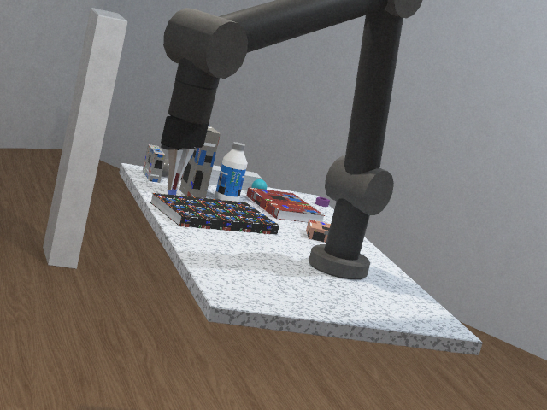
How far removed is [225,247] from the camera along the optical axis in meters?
2.509

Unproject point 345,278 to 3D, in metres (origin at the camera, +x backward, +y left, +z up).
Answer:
(-2.489, -0.151, -0.153)

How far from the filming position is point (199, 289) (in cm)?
219.8

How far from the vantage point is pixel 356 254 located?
8.259 feet

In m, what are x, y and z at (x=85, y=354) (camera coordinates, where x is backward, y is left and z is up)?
(-4.033, 0.638, -0.505)

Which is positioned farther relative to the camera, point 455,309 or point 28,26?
point 28,26

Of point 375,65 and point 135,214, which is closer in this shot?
point 375,65

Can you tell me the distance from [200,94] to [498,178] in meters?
3.478

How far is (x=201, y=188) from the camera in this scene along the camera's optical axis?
9.310ft

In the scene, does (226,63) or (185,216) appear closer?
(226,63)

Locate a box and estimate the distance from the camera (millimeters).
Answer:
(154, 163), 2918 millimeters

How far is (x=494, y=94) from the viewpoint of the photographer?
531.1 cm

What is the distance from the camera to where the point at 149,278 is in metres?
5.003

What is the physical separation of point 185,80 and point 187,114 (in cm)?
5.7

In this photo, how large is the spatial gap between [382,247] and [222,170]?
2.890m

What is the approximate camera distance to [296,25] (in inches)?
84.05

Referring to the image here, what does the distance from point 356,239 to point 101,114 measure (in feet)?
7.963

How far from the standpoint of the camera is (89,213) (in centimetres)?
574.5
